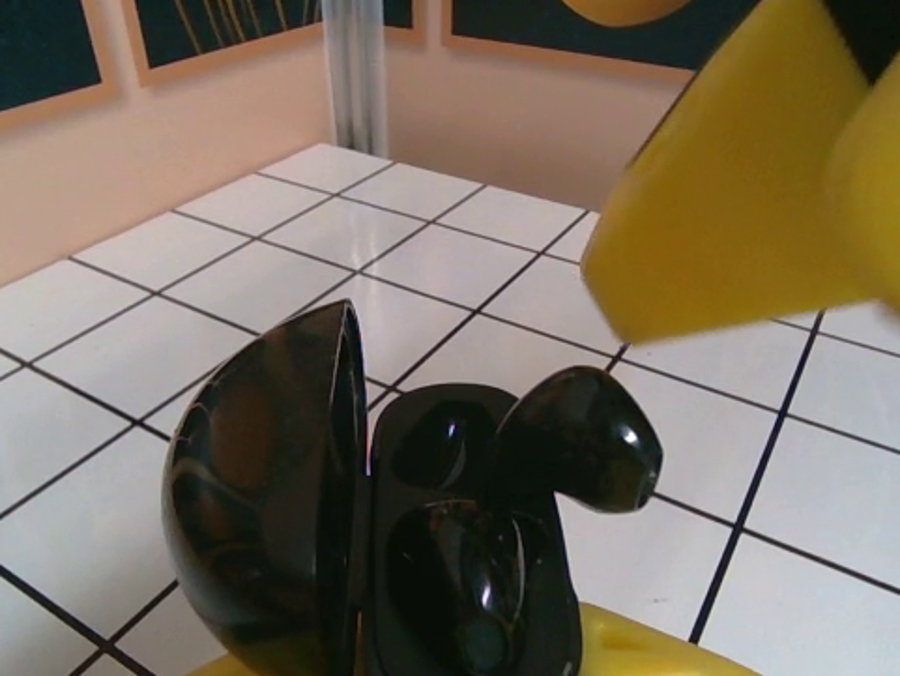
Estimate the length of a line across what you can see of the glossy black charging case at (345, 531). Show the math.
Real size ~ 4.2 cm
Edge pixels: (167, 472), (577, 608)
Apparent size = sqrt((577 - 167)**2 + (608 - 472)**2) = 432 px
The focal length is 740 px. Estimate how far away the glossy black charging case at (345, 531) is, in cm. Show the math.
Distance from the camera = focal length * real size / apparent size = 740 * 4.2 / 432 = 7.2 cm
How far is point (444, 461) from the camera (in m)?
0.088
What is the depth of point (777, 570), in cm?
33.0
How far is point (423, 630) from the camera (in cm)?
6.9
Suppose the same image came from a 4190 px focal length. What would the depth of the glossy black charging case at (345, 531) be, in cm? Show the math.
Distance from the camera = focal length * real size / apparent size = 4190 * 4.2 / 432 = 40.7 cm
